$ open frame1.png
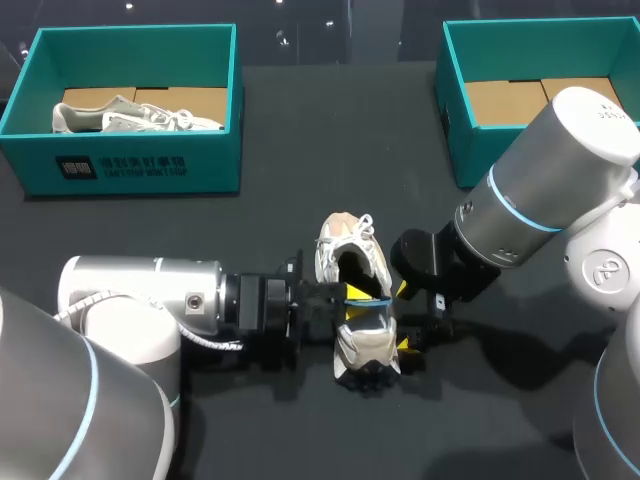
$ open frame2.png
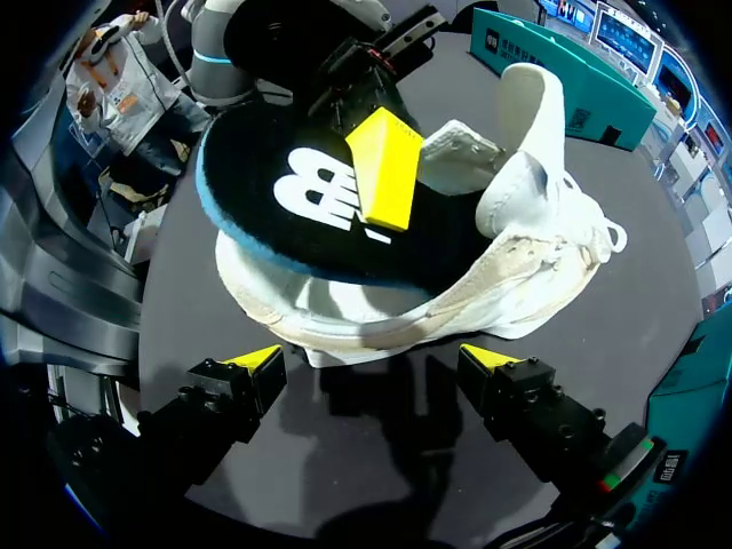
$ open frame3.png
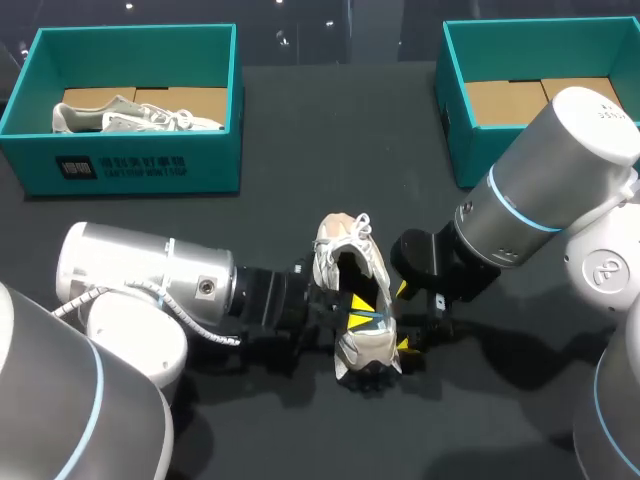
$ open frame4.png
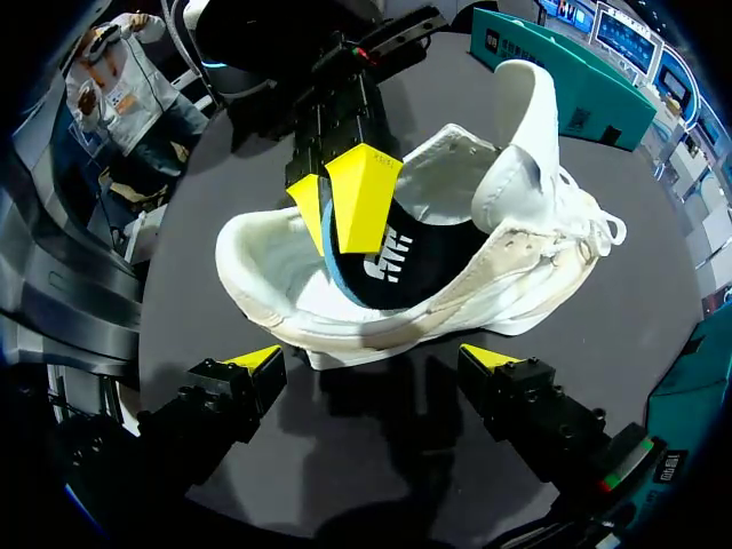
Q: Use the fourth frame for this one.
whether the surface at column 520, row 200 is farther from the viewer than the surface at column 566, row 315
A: no
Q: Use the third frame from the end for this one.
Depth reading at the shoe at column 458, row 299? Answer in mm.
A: The shoe at column 458, row 299 sits about 89 millimeters away.
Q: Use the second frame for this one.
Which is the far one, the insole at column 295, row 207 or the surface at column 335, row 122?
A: The surface at column 335, row 122 is the farther one.
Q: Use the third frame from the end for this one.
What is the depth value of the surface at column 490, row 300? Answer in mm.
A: Around 97 millimeters.
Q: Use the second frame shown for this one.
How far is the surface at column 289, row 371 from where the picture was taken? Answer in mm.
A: 172 millimeters from the camera.
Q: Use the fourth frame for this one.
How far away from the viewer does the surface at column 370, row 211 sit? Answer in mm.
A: I'd estimate 89 millimeters.
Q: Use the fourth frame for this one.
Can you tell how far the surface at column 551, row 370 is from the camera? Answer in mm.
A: 62 millimeters.
